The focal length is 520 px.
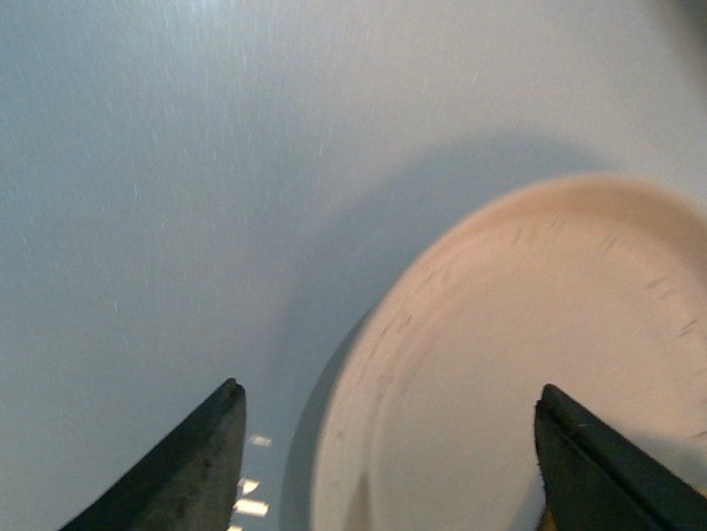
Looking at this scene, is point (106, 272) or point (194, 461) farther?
point (106, 272)

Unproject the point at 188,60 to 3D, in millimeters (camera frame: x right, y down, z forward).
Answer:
(-55, -68, 175)

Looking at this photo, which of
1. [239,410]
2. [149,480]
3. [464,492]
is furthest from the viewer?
[464,492]

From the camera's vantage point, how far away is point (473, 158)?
0.689 feet

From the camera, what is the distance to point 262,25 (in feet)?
0.602

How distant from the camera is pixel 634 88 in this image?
243mm

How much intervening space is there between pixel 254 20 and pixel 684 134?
0.668ft

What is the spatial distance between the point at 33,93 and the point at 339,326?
4.77 inches

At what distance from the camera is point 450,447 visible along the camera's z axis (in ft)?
0.607

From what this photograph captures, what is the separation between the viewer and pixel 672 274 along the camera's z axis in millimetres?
219

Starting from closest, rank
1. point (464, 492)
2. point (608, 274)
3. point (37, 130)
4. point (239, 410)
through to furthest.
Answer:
point (239, 410), point (37, 130), point (464, 492), point (608, 274)

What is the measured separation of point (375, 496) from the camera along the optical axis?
0.174 m

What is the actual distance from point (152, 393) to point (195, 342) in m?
0.021

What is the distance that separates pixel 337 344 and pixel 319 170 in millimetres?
62

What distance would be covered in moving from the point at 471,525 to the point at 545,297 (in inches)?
3.59

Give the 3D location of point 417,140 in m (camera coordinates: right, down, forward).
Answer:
(0.024, -0.048, 0.202)

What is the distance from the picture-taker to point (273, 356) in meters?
0.175

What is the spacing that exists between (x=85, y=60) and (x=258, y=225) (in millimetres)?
74

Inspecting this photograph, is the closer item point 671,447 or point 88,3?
point 88,3

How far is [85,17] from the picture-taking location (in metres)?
0.164

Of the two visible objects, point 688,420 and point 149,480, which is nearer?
point 149,480

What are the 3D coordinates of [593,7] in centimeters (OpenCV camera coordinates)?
(10.7, -11.5, 23.8)

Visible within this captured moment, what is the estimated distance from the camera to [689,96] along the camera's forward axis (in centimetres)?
25.4
